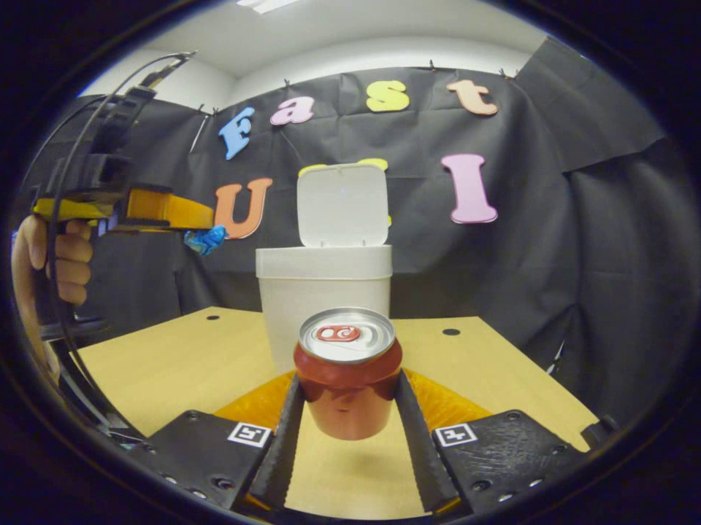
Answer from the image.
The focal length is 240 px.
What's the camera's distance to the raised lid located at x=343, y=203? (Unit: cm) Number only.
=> 47.3
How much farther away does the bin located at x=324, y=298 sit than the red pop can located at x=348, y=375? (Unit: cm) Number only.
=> 21.0
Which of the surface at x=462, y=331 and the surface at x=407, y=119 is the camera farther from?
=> surface at x=407, y=119
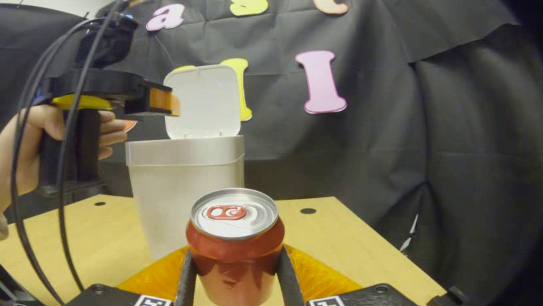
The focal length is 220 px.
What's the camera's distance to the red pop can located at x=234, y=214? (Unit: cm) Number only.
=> 11.1
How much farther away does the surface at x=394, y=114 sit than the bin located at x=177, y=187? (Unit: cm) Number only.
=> 45.0
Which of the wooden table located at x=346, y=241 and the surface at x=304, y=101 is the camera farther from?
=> surface at x=304, y=101
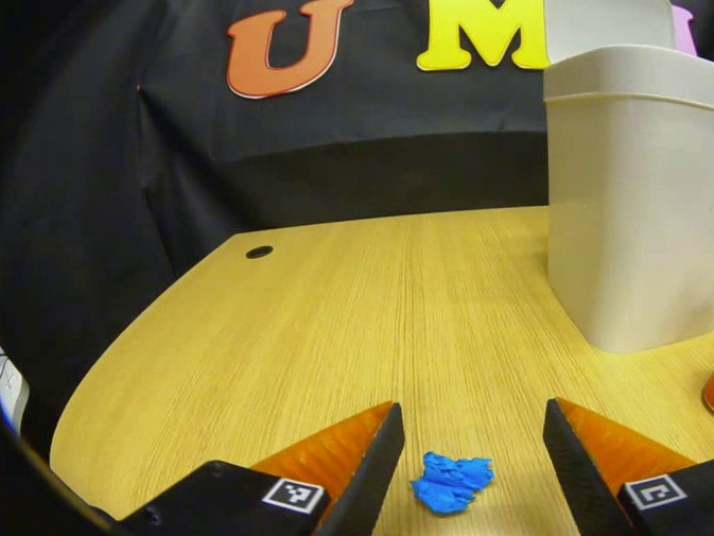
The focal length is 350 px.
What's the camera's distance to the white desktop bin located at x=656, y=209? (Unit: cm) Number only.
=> 14.9
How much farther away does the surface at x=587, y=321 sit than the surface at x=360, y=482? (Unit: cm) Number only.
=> 13.6
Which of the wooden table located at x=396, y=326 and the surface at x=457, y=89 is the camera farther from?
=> surface at x=457, y=89
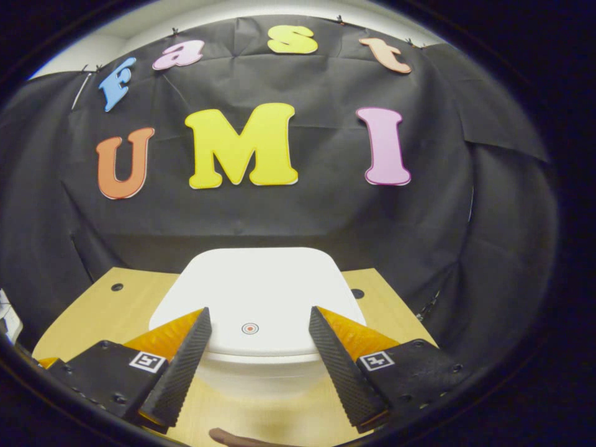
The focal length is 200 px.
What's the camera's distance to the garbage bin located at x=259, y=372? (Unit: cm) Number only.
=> 12.2
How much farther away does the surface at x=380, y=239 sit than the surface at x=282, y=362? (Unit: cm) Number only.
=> 57.5
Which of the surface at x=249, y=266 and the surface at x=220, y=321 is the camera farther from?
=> surface at x=249, y=266
